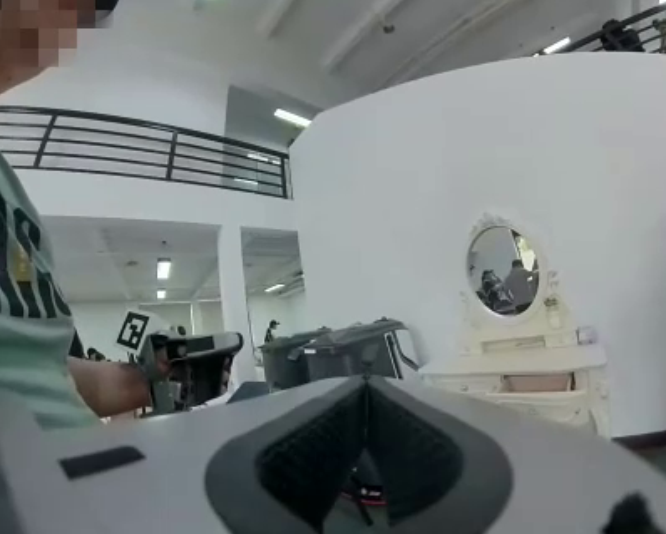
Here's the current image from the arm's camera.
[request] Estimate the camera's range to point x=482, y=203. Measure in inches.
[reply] 56.9
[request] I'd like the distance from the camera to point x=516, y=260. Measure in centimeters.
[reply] 131.7
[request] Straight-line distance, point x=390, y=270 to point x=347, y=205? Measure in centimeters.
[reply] 85.7
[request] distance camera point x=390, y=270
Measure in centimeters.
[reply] 207.2
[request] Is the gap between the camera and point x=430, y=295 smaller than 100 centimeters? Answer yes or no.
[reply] No.
